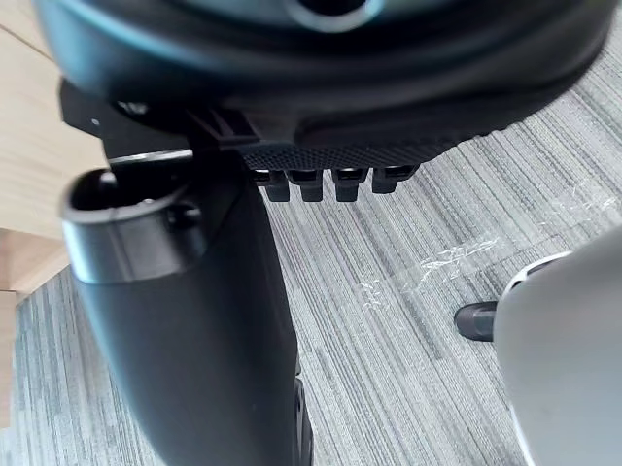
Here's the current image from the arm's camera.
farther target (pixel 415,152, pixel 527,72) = pixel 415,152
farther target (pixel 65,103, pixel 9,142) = pixel 9,142
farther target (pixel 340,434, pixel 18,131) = pixel 340,434
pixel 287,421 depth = 73 millimeters
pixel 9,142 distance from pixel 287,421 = 475 millimeters
